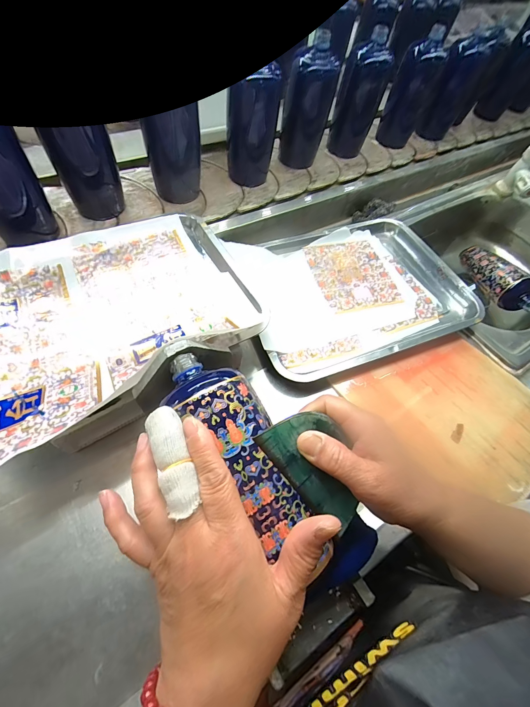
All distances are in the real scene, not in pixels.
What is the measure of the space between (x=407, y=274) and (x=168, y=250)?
1.288 feet

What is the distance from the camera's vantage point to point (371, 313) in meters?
0.463

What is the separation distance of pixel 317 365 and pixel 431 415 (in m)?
0.155

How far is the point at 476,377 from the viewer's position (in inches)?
16.74

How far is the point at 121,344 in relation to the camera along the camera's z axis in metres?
0.352

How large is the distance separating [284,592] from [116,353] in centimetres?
28.1

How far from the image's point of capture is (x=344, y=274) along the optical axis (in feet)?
1.674

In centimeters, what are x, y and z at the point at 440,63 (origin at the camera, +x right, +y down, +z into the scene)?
(35.7, -58.9, 62.1)

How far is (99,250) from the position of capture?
0.424m

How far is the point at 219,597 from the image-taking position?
0.545ft

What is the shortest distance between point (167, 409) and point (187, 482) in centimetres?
5.2

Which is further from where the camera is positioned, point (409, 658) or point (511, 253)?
point (511, 253)

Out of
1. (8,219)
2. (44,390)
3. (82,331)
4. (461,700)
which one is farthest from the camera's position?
(8,219)

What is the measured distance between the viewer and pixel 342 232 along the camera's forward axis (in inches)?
21.66

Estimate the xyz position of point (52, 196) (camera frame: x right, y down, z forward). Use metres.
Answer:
(-0.348, -0.256, 0.501)

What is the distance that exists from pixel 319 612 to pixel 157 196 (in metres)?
0.610

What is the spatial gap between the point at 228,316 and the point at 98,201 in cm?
29.1

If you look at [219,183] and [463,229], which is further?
[463,229]

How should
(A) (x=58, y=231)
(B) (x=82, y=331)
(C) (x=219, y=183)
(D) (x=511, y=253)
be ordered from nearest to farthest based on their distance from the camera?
(B) (x=82, y=331), (A) (x=58, y=231), (C) (x=219, y=183), (D) (x=511, y=253)

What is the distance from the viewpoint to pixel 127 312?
15.00 inches

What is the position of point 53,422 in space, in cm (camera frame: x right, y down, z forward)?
(-18.5, 6.0, 26.7)

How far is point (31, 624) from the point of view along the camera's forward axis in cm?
25.9

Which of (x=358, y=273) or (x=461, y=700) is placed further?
(x=358, y=273)
